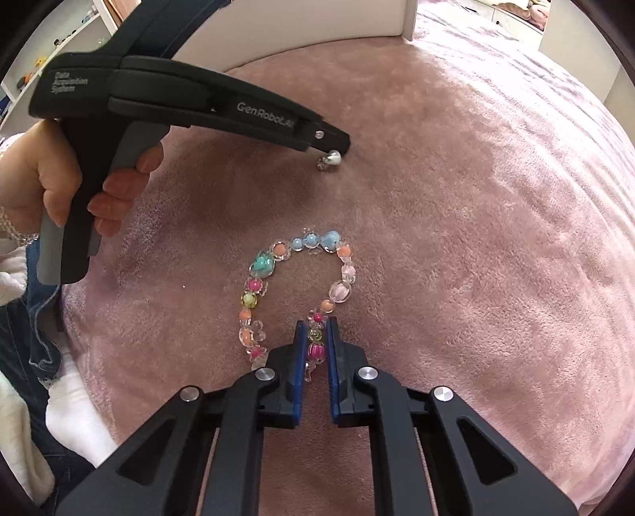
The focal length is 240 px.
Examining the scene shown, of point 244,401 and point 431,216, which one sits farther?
point 431,216

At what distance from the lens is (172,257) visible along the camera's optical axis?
141 millimetres

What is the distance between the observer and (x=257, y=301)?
12.9cm

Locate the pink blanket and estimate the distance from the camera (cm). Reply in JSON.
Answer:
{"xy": [476, 238], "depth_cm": 11.7}

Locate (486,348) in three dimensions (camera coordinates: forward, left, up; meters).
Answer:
(0.098, -0.087, -0.043)

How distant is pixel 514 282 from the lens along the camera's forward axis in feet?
0.340

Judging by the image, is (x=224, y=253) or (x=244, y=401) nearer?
(x=244, y=401)

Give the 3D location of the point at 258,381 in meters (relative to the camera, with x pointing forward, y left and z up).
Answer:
(0.073, 0.020, -0.039)

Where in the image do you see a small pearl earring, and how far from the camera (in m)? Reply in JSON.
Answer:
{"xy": [330, 160], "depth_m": 0.141}

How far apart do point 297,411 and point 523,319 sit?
124mm

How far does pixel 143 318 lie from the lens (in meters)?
0.134

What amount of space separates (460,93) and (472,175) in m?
0.102

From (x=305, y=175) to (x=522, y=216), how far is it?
0.479ft

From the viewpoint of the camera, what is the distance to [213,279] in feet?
0.444

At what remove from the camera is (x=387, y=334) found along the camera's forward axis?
4.52 inches

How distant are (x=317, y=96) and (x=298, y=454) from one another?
24.5cm

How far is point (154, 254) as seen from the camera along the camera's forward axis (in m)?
0.143

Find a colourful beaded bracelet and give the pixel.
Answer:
[296, 274]

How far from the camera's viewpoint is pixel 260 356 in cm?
12.0
